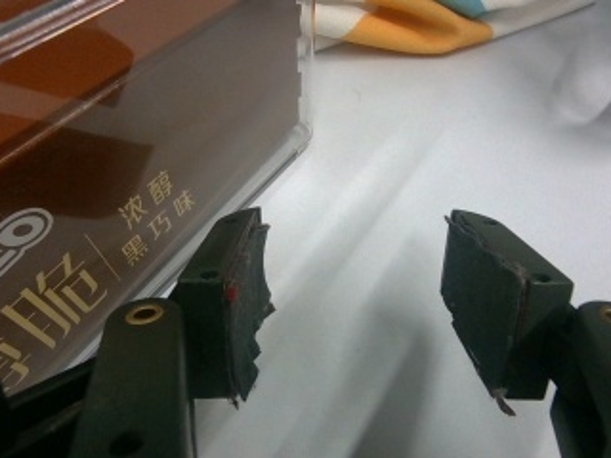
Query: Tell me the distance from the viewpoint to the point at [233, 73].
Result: 11 cm
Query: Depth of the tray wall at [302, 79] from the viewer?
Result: 14 cm
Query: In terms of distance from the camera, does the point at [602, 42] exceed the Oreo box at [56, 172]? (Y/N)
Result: Y
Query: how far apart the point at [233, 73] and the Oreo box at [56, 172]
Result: 5 cm
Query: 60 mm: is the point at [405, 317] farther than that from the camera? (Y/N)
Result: Y
